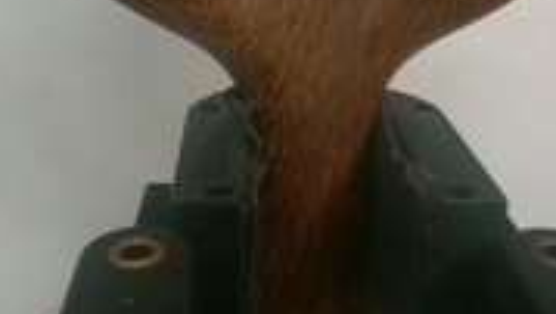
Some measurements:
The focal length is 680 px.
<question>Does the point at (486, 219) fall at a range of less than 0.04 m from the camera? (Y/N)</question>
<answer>N</answer>
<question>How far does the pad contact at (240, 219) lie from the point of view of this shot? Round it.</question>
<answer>0.07 m, roughly.</answer>
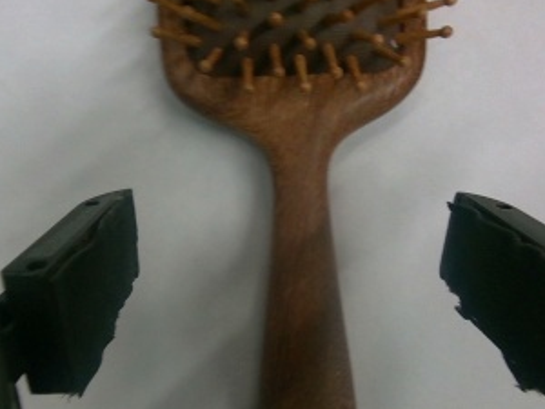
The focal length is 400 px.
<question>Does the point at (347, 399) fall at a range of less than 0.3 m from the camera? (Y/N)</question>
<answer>Y</answer>
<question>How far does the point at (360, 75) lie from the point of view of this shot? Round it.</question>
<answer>0.12 m, roughly.</answer>
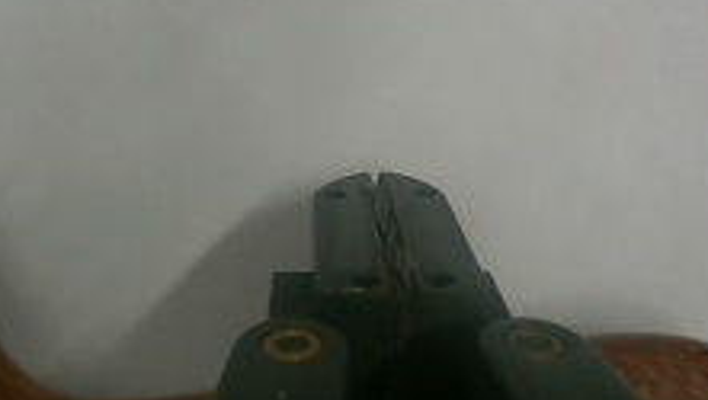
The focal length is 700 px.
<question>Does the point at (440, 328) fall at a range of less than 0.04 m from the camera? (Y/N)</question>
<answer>N</answer>
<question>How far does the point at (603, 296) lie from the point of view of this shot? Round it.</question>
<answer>0.12 m, roughly.</answer>
